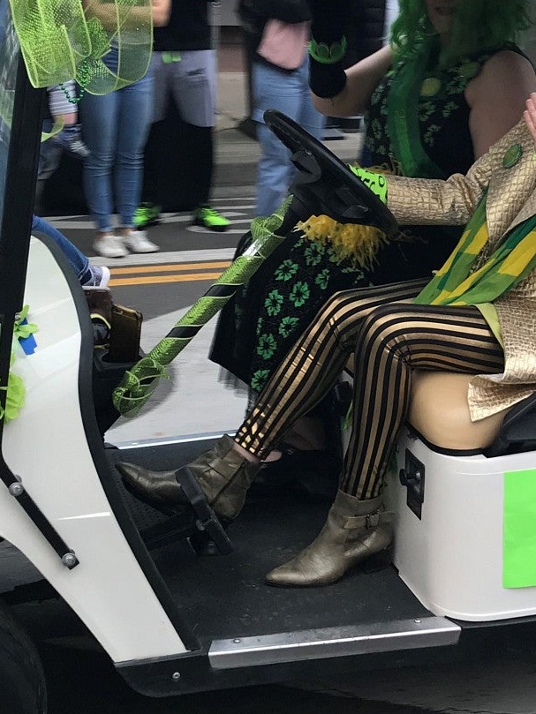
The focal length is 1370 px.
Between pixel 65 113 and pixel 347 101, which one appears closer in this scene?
pixel 347 101

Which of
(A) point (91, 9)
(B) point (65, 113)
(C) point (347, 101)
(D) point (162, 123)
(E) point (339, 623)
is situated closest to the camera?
(A) point (91, 9)

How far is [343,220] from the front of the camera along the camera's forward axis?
3.27m

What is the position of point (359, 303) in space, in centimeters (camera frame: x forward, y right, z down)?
(319, 21, -13)

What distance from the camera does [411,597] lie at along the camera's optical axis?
115 inches

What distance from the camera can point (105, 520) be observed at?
264 cm

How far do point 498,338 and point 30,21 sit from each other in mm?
1226

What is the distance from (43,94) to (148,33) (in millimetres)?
244

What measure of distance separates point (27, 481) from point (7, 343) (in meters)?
0.26

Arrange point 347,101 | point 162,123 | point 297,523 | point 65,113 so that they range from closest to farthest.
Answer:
point 297,523 → point 347,101 → point 65,113 → point 162,123

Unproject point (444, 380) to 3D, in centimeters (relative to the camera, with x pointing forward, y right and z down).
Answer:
(291, 38, 5)

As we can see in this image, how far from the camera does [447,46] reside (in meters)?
3.68

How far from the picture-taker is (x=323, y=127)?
6381mm

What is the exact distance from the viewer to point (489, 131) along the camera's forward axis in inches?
139

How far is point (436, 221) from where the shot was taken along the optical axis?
135 inches

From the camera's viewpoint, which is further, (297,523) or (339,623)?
(297,523)

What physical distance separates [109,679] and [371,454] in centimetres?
82

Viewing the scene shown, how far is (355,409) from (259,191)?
4.18 m

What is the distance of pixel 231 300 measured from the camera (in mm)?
3592

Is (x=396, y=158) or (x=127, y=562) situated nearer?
(x=127, y=562)

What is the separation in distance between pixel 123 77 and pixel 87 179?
16.3 ft

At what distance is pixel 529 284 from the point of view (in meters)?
3.01

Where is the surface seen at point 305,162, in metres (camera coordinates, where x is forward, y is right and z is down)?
(3.15, 0.09, -0.45)
